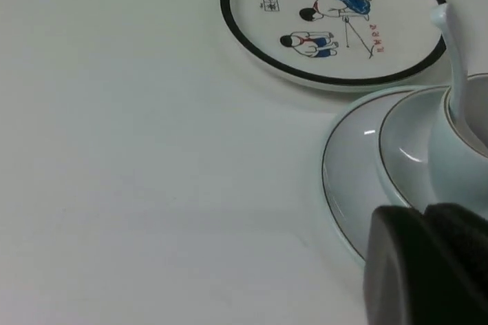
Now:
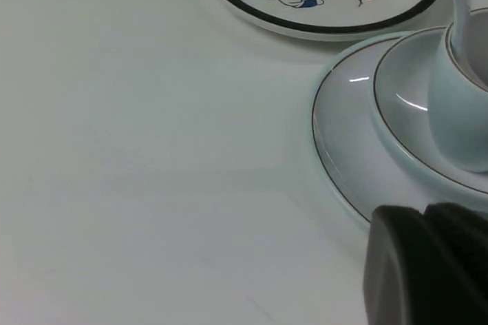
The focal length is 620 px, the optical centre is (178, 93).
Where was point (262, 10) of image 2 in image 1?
[279, 60]
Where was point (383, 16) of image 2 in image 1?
[391, 70]
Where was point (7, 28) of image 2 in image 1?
[44, 67]
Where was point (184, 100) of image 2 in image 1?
[204, 142]
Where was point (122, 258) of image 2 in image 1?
[144, 289]
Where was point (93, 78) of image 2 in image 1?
[121, 117]
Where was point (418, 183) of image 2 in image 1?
hidden
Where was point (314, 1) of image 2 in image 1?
[328, 51]
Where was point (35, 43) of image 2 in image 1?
[69, 82]
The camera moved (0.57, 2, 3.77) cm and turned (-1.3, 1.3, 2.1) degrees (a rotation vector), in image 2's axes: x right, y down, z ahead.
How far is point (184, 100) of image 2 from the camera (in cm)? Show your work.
Match in image 1: (204, 142)
Lens distortion: small
Corrected for the turn = (204, 142) rotated by (1.3, -1.3, -2.1) degrees = (191, 127)
Parallax in y = 127 - 100 = 27 px
Pixels from centre = 127 - 93 = 34 px
Depth = (focal length * move down - pixels from centre * move ahead) / parallax = (620 * 2 - 34 * 3.77) / 27 = (1240 - 128.18) / 27 = 1111.82 / 27 = 41.2 cm
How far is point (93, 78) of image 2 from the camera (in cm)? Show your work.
Match in image 1: (121, 117)
Lens distortion: small
Corrected for the turn = (121, 117) rotated by (1.3, -1.3, -2.1) degrees = (107, 105)
Parallax in y = 105 - 78 = 27 px
Pixels from centre = 105 - 93 = 12 px
Depth = (focal length * move down - pixels from centre * move ahead) / parallax = (620 * 2 - 12 * 3.77) / 27 = (1240 - 45.24) / 27 = 1194.76 / 27 = 44.3 cm
